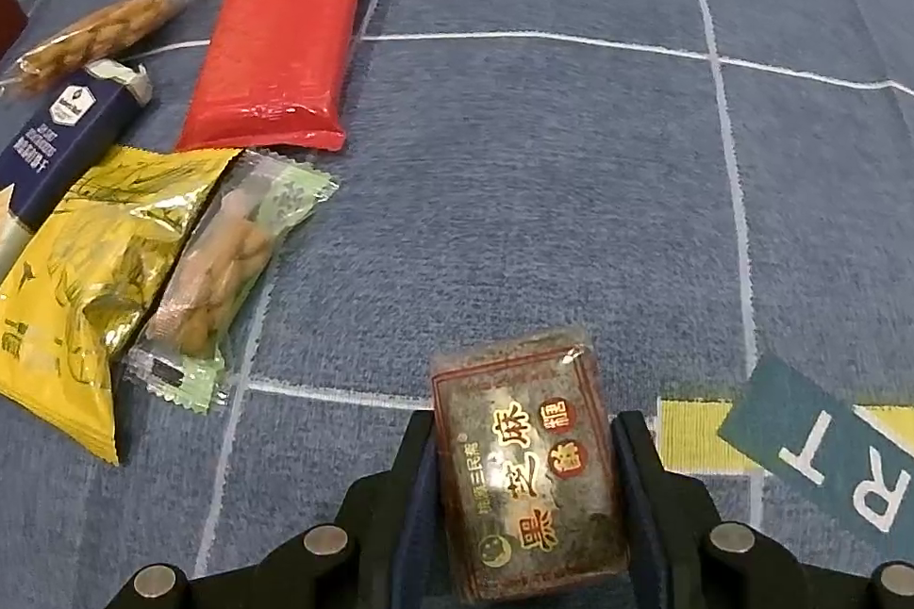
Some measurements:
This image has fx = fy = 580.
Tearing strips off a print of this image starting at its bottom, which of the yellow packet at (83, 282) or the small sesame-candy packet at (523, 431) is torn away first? the small sesame-candy packet
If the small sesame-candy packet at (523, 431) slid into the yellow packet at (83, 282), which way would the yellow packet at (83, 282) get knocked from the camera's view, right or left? left
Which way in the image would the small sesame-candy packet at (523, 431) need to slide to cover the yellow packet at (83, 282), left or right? left
